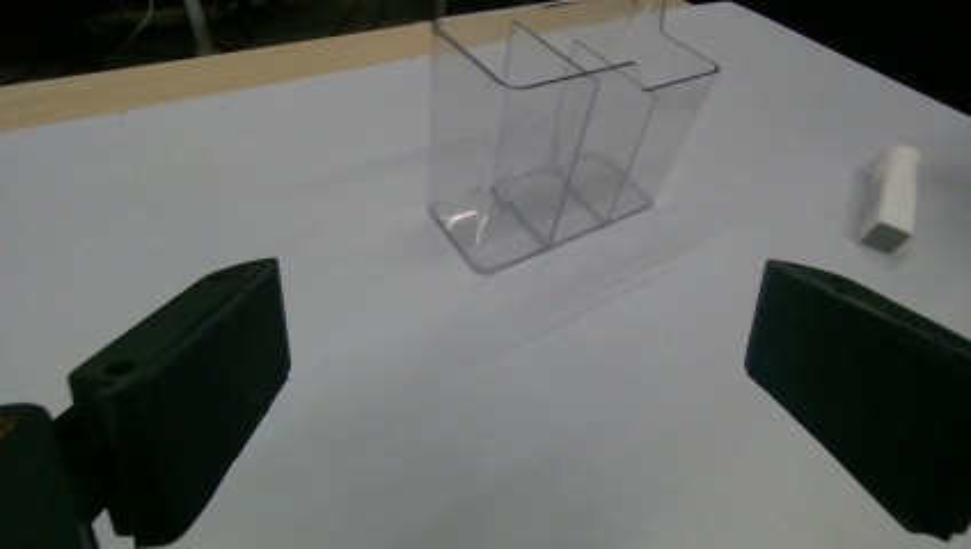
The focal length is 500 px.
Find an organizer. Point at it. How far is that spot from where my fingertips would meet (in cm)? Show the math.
Where the fingertips would meet: at (528, 307), depth ≈ 11.4 cm
Organizer: at (571, 88), depth ≈ 18.6 cm
Forward = object depth − fingertip depth = 18.6 − 11.4 = 7.2 cm
Right of the fingertips ≈ 2.2 cm
Down from the fingertips ≈ -7.8 cm
Straight-line distance = √(forward² + right² + down²) = √(7.2² + 2.2² + (-7.8)²) = 10.8 cm
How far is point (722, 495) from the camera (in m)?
0.190
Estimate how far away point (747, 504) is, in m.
0.189
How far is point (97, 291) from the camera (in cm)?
22.2
